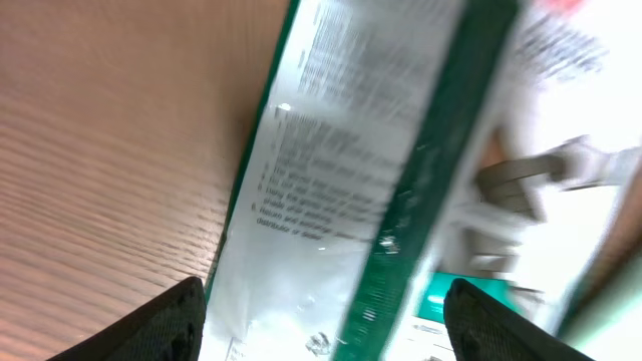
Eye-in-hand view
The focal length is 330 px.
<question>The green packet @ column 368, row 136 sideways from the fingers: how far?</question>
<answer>right 1.6 cm</answer>
